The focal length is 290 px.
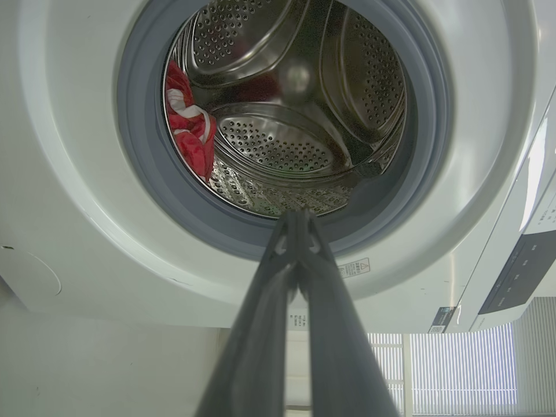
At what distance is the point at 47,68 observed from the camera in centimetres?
28.8

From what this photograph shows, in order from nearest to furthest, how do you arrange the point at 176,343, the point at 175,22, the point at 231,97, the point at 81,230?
the point at 175,22
the point at 81,230
the point at 231,97
the point at 176,343

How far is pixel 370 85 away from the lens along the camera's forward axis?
0.595 metres

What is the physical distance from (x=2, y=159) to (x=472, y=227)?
54.5cm

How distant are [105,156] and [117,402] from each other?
30.36 inches

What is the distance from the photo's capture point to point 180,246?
1.338 ft

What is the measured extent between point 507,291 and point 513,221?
133 millimetres

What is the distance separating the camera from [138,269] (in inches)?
16.28

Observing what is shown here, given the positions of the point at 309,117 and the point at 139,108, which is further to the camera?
the point at 309,117

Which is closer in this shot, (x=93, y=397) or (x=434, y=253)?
(x=434, y=253)

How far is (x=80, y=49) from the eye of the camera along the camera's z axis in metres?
0.279

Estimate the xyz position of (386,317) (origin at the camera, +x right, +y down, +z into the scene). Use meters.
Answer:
(0.159, 0.162, 0.417)

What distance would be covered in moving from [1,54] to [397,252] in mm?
472

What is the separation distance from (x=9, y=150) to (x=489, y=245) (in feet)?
1.859

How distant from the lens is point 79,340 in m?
0.671

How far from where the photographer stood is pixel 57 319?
613 millimetres

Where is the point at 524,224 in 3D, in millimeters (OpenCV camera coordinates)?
(290, 19, 311)

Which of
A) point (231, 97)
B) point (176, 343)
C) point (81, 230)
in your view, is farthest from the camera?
point (176, 343)

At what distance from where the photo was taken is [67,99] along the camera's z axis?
0.308 m

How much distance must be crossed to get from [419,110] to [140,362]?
1015 mm

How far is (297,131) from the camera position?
687 mm

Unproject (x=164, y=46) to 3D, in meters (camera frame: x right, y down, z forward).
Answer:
(-0.107, -0.154, 0.274)

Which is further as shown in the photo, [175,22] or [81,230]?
[81,230]
